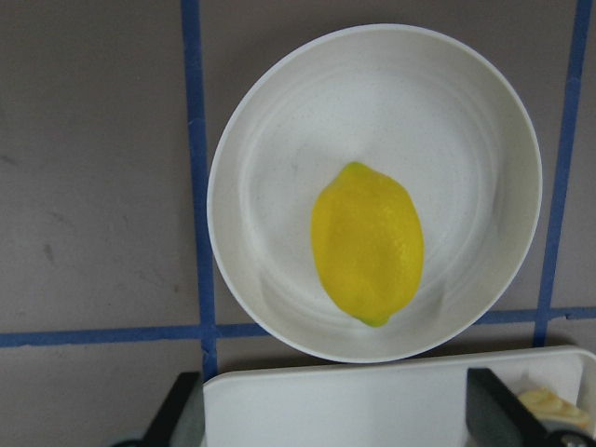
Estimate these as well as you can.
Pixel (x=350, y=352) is 0.021 meters above the table.
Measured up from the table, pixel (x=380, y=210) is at 0.049 meters.
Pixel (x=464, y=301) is 0.018 meters above the table.
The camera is 0.263 meters above the table.
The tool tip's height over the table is 0.125 meters.
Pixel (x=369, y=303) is 0.051 meters above the table.
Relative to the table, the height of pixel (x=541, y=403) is 0.018 meters.
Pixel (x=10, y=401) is 0.000 meters above the table.
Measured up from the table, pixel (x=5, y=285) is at 0.000 meters.
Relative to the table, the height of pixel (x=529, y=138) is 0.021 meters.
